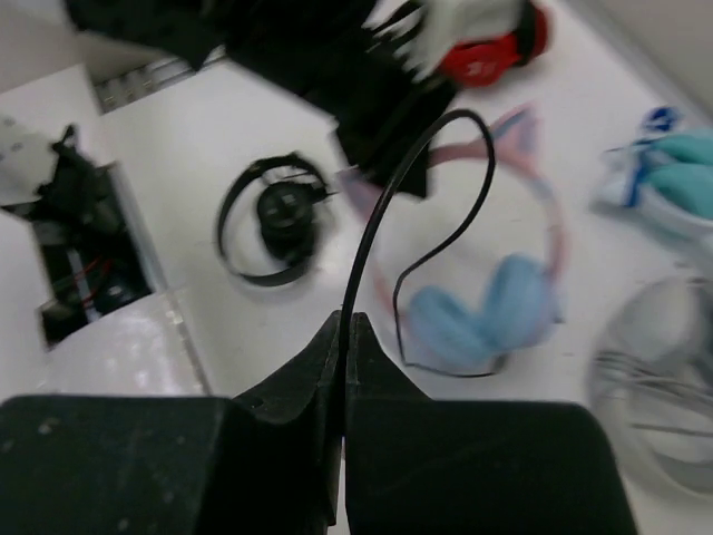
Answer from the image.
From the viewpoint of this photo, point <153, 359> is 48.9 cm away.
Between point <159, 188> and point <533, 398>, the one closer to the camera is point <533, 398>.
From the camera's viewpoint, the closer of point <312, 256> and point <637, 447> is point <637, 447>.
